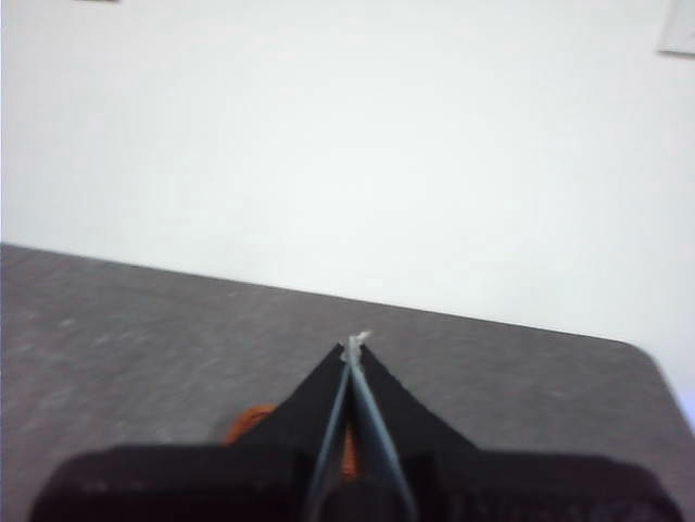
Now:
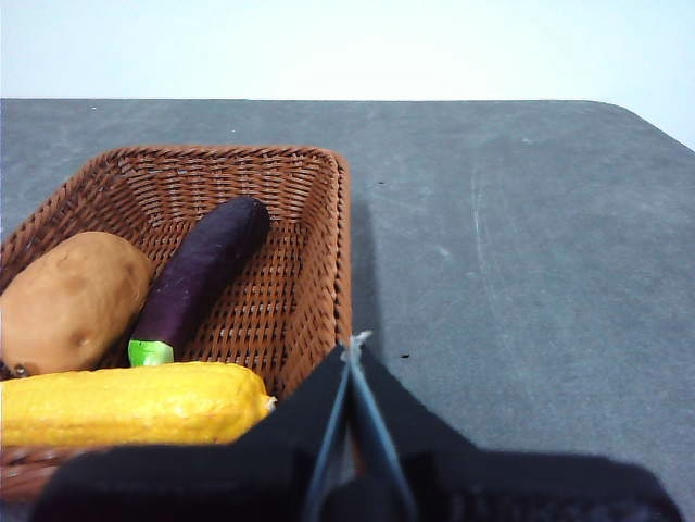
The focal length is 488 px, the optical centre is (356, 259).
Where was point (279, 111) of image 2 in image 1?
[364, 315]
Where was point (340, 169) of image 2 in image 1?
hidden
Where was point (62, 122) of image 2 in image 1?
[208, 307]
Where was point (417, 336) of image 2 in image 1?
out of view
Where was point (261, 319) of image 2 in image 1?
out of view
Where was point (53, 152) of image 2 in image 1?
[202, 347]
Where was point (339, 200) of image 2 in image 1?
hidden
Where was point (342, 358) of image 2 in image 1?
on the gripper
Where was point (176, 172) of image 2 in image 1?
hidden
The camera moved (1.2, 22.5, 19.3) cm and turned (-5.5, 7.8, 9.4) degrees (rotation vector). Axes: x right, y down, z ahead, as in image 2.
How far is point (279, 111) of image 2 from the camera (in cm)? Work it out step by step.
In image 1: (364, 315)
Lens distortion: small
With the camera's turn undone = (364, 315) rotated by (5.5, -7.8, -9.4) degrees = (303, 272)
Parallax in y = 272 - 111 = 161 px
Pixels from centre = 272 - 259 = 13 px
Depth = (focal length × move down - pixels from centre × move ahead) / parallax = (488 × 22.5 - 13 × 19.3) / 161 = (10980 - 250.9) / 161 = 10729.1 / 161 = 66.6 cm
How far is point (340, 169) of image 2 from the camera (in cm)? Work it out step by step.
In image 1: hidden, so can't triangulate
Depth ≈ 36.2 cm
